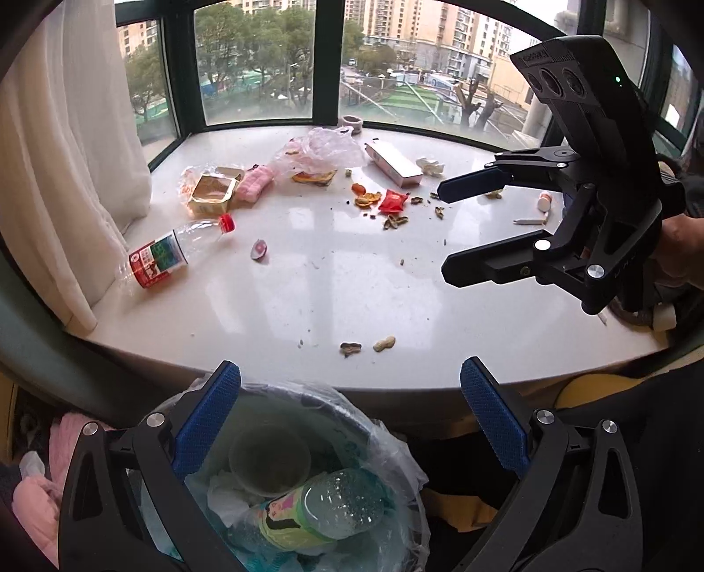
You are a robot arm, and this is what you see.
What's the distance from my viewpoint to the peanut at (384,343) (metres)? 0.332 metres
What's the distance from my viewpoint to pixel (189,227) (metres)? 0.369 metres
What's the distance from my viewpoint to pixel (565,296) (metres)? 0.408 metres
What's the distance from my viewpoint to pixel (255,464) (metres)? 0.265 metres
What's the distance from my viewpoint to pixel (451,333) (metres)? 0.350 metres
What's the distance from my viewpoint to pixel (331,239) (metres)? 0.443 metres
